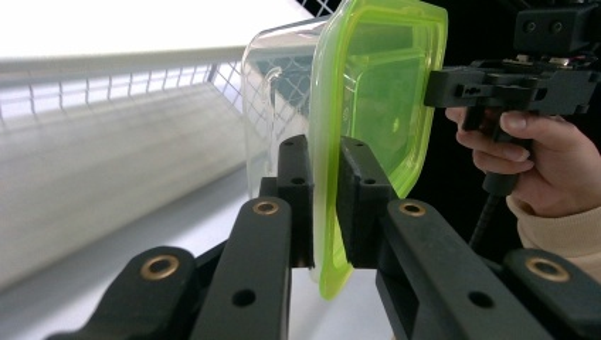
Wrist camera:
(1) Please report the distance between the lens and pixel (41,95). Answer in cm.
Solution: 33.2
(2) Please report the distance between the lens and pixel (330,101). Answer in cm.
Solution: 9.8
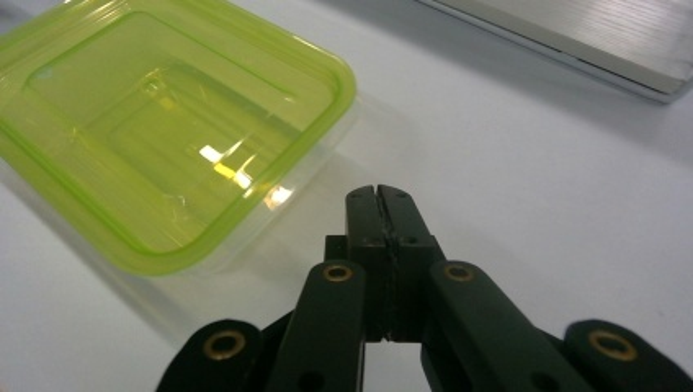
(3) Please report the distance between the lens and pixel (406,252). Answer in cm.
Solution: 7.6
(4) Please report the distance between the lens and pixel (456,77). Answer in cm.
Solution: 21.2
